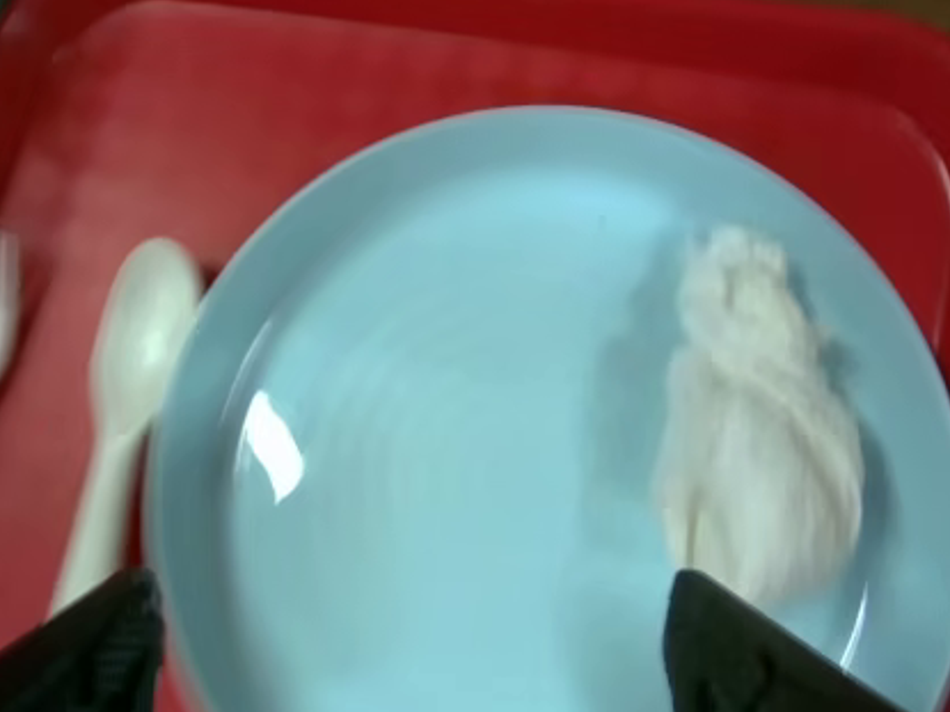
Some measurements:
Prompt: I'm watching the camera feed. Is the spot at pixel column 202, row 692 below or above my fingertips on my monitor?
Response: Below.

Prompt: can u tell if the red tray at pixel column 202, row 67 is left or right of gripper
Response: Left.

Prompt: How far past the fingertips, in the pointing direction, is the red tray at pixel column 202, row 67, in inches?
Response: 7.0 inches.

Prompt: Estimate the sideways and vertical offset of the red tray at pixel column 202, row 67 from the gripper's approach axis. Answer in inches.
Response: 2.7 inches to the left; 2.0 inches up.

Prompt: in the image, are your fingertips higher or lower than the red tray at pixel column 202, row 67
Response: Lower.

